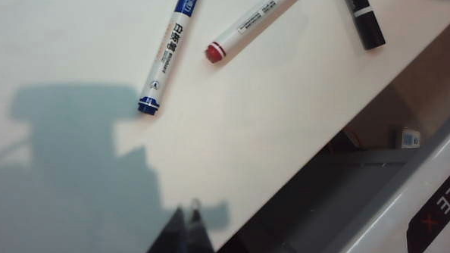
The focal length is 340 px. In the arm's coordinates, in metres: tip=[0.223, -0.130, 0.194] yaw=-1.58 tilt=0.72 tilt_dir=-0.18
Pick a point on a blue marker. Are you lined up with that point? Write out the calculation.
Blue marker: at (150, 98)
Spot straight below the gripper: (172, 178)
Offset right in the image ≈ -0.021 m
Offset up in the image ≈ 0.057 m
Image right, in the arm's axes = (cos(yaw), sin(yaw)) = (cos(-1.58), sin(-1.58)) = (-0.009, -1.000)
Image up, in the arm's axes = (-sin(yaw), cos(yaw)) = (1.000, -0.009)
Move = offset right × image right + offset up × image up = -0.021 × (-0.009, -1.000) + 0.057 × (1.000, -0.009) = (0.057, 0.020) m
Goal = tip + move = (0.223, -0.130) + (0.057, 0.020) = (0.280, -0.110) m
Length of the move = √(0.057² + 0.020²) = 0.060 m
Lined up (within 0.02 m)? 0.060 ≥ 0.02, so no
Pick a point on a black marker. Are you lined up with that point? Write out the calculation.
Black marker: at (366, 21)
Spot straight below the gripper: (172, 178)
Offset right in the image ≈ 0.159 m
Offset up in the image ≈ 0.136 m
Image right, in the arm's axes = (cos(yaw), sin(yaw)) = (cos(-1.58), sin(-1.58)) = (-0.009, -1.000)
Image up, in the arm's axes = (-sin(yaw), cos(yaw)) = (1.000, -0.009)
Move = offset right × image right + offset up × image up = 0.159 × (-0.009, -1.000) + 0.136 × (1.000, -0.009) = (0.135, -0.160) m
Goal = tip + move = (0.223, -0.130) + (0.135, -0.160) = (0.358, -0.290) m
Length of the move = √(0.135² + (-0.160)²) = 0.209 m
Lined up (within 0.02 m)? 0.209 ≥ 0.02, so no
